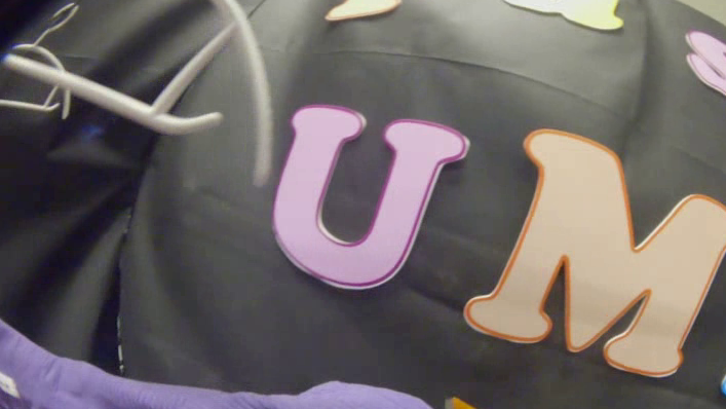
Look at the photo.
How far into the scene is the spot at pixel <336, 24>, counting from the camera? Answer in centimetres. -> 61.1 centimetres
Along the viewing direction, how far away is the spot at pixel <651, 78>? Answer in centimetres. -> 34.2 centimetres
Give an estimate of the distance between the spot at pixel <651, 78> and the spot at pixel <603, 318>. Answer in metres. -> 0.445 metres
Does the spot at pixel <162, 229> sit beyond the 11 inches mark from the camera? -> Yes
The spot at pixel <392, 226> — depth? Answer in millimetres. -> 435 millimetres
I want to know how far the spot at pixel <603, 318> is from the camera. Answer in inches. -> 11.6 inches
